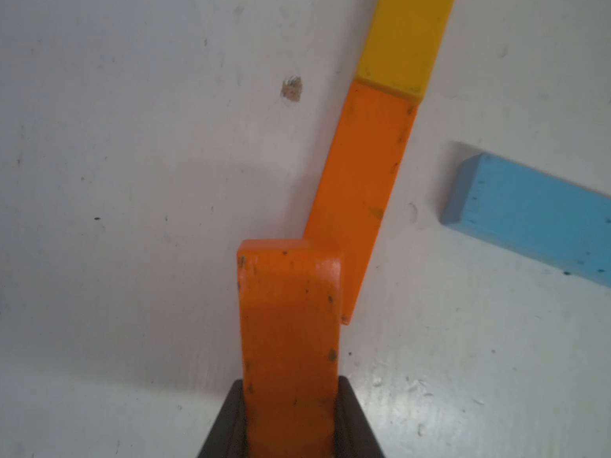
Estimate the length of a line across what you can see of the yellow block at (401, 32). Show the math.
True span ≈ 2.7 cm
Opposite edges: (372, 23), (439, 45)
Span in pixels = √((439 − 372)² + (45 − 23)²) = 71 px
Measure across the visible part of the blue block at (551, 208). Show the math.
True span ≈ 3.2 cm
Opposite edges: (533, 258), (562, 180)
Span in pixels = √((562 − 533)² + (258 − 180)²) = 83 px
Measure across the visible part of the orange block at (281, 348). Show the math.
True span ≈ 2.5 cm
Opposite edges: (242, 348), (338, 348)
Span in pixels = 338 − 242 = 96 px
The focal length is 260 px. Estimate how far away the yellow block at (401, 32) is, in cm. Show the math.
Depth = focal length × true span / span in pixels = 260 × 2.7 / 71 = 9.9 cm
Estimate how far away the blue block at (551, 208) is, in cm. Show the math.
Depth = focal length × true span / span in pixels = 260 × 3.2 / 83 = 10.0 cm
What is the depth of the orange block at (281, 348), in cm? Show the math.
Depth = focal length × true span / span in pixels = 260 × 2.5 / 96 = 6.8 cm
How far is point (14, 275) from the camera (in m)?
0.13
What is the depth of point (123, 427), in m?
0.12
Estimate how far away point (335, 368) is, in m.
0.07
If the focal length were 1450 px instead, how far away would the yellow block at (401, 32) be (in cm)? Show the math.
Depth = focal length × true span / span in pixels = 1450 × 2.7 / 71 = 55.1 cm
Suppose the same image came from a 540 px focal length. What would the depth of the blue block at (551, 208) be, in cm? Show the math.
Depth = focal length × true span / span in pixels = 540 × 3.2 / 83 = 20.8 cm
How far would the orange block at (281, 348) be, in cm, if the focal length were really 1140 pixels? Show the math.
Depth = focal length × true span / span in pixels = 1140 × 2.5 / 96 = 29.7 cm
